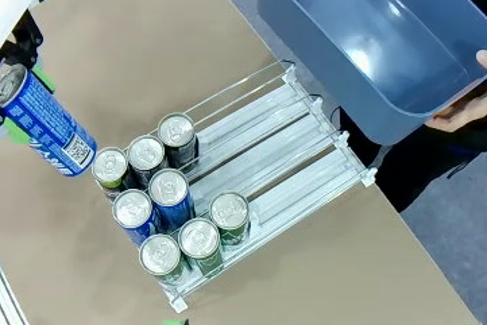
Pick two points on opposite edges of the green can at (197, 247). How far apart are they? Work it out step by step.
Real span ≈ 4.6 cm
Edges: (183, 249), (219, 245)
Span in pixels = sqrt((219 - 183)^2 + (249 - 245)^2) = 36 px
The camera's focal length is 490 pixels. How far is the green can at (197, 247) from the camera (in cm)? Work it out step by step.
Distance from the camera = focal length * real span / span in pixels = 490 * 4.6 / 36 = 62.6 cm
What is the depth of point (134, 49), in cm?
82.2
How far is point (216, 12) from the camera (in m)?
0.869
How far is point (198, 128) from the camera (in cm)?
79.1
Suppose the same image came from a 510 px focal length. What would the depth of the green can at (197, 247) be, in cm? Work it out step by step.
Distance from the camera = focal length * real span / span in pixels = 510 * 4.6 / 36 = 65.2 cm
